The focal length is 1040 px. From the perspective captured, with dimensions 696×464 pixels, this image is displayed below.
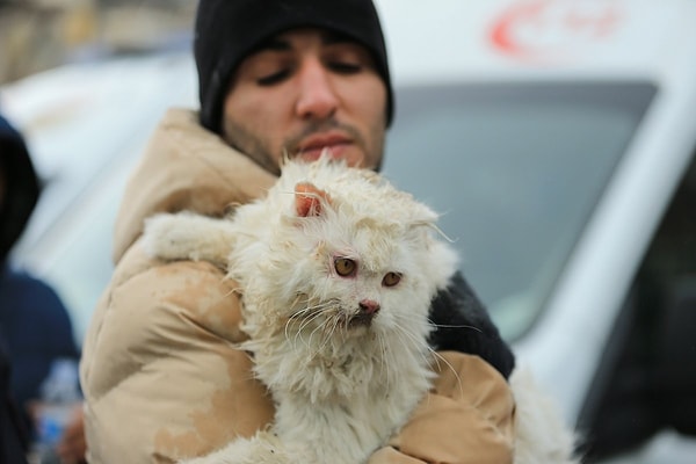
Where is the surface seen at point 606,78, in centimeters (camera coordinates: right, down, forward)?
(90, -54, 366)

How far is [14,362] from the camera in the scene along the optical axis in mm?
3449

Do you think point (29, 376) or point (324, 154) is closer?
point (324, 154)

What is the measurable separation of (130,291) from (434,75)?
2222 mm

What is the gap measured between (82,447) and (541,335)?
1.35m

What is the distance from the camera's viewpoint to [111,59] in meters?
5.86

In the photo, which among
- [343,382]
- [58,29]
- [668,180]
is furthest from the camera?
[58,29]

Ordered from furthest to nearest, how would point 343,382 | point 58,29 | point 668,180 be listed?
point 58,29 > point 668,180 > point 343,382

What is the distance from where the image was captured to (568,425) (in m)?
2.79

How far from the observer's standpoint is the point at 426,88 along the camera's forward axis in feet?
12.8

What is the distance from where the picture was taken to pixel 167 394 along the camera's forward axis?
6.04 feet

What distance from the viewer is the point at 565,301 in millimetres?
3078

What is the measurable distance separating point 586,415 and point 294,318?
1584 millimetres

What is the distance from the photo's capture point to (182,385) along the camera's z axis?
6.06ft

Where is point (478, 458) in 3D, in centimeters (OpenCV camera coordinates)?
(22, 38, 176)

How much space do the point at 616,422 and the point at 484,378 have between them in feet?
4.75

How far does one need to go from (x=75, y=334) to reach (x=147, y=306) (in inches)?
78.5

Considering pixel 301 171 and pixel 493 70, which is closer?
pixel 301 171

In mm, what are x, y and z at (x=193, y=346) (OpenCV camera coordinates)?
(-278, 205, 1873)

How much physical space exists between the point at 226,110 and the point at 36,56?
48.8 feet

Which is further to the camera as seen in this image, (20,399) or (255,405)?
(20,399)

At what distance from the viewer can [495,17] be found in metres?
4.04

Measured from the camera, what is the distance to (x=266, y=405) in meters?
1.84
